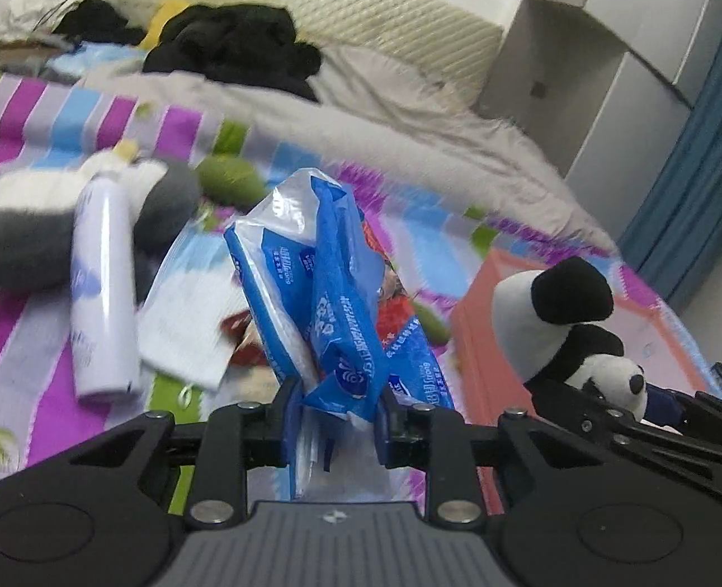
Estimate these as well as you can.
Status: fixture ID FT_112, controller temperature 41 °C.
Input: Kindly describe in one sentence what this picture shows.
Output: The picture shows a black robotic gripper above a bed with a colourful striped cover, on which plush toys, a white cylindrical container and a pinkish-orange box are placed, with part of another black gripper visible at the right.
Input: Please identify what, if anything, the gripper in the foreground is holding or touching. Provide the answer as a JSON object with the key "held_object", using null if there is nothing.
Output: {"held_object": "blue and white plastic package"}
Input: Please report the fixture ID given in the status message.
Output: FT_112
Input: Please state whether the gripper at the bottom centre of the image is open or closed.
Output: The gripper is closed around an item, with its jaws kept apart by what is between them.
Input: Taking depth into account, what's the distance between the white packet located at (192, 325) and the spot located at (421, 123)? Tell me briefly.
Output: roughly 87.9 centimetres
